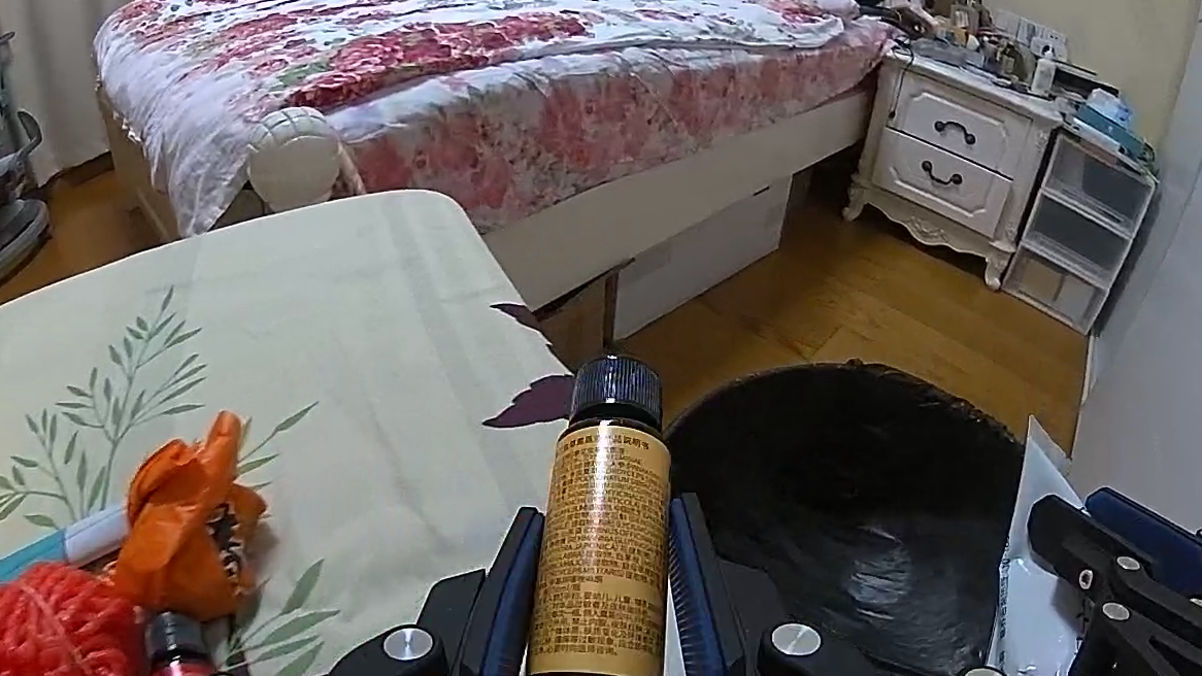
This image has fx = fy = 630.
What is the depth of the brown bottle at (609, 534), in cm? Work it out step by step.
Actual span ~ 2.2 cm
Endpoints: (543, 531), (669, 537)
Span in the image = sqrt((669 - 543)**2 + (537 - 531)**2) = 126 px
Distance from the camera = focal length * actual span / span in the image = 630 * 2.2 / 126 = 11.0 cm
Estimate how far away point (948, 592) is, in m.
0.337
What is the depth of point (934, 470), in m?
0.374
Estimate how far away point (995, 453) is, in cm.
34.0
